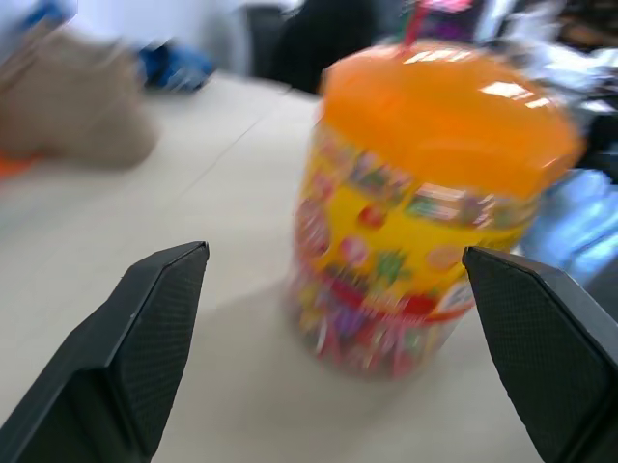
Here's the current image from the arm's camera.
The distance between the lens and point column 320, row 189 is 19.5 centimetres.
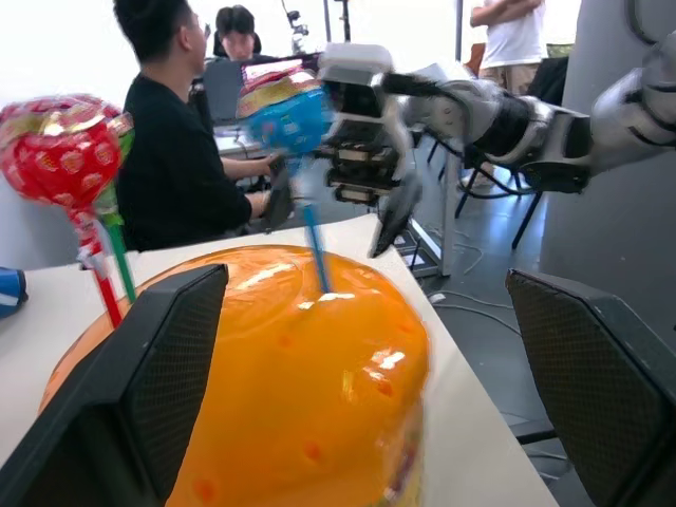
The distance between the lens and point column 623, row 397 is 6.3 centimetres.
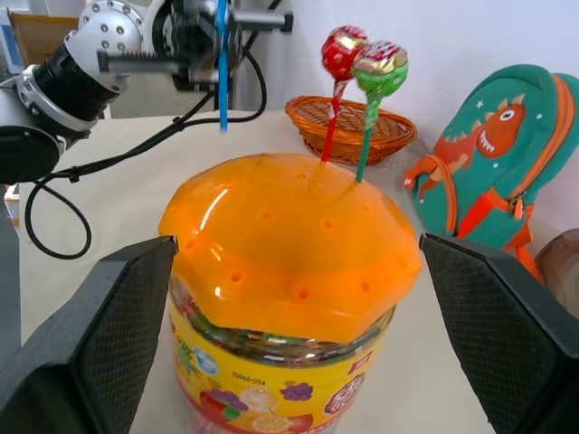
The distance between the lens and point column 441, row 278 is 9.2 centimetres.
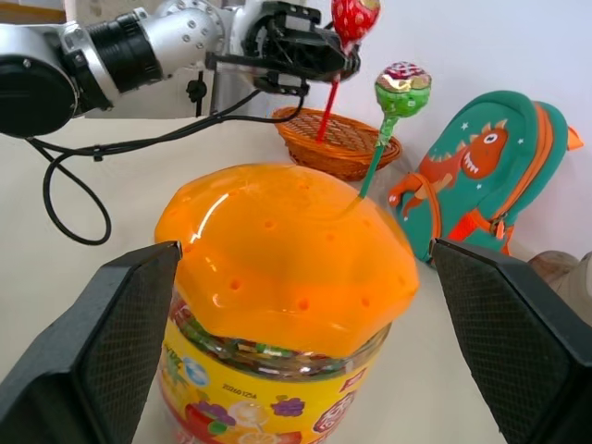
The distance between the lens and point column 289, row 389 is 16.6 centimetres.
